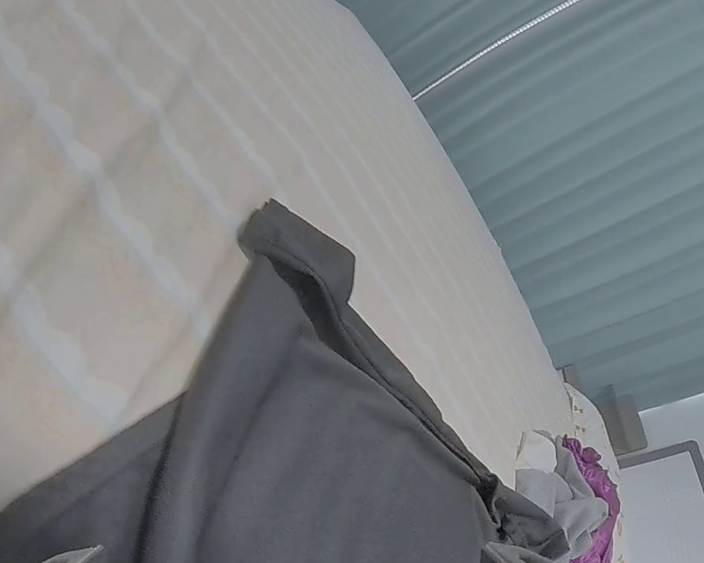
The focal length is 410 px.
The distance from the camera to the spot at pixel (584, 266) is 5.1 ft.
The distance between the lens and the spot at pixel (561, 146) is 4.7 ft.
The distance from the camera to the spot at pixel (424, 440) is 1.1 ft.
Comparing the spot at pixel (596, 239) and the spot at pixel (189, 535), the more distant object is the spot at pixel (596, 239).
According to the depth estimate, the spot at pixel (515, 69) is 4.5 ft from the camera.
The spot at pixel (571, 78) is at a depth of 4.4 ft.
